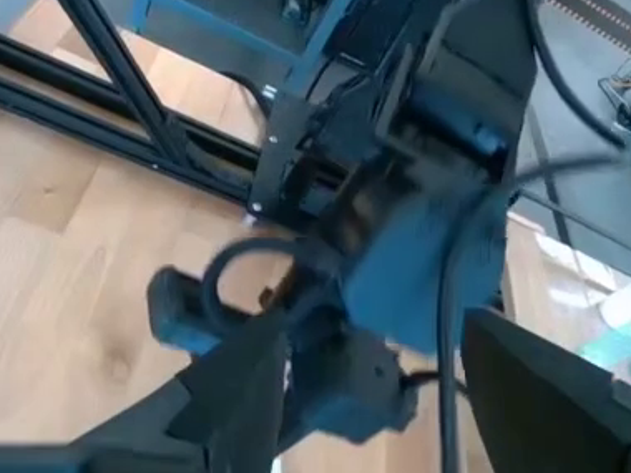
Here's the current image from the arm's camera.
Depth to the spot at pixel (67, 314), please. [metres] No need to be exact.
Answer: 0.43 metres.
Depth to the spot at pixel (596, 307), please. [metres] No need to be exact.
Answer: 0.51 metres.
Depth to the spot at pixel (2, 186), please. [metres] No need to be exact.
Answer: 0.46 metres.
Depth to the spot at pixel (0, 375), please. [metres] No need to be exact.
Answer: 0.38 metres.
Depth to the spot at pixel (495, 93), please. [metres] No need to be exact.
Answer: 0.27 metres.
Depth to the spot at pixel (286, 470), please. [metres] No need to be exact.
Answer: 0.44 metres.
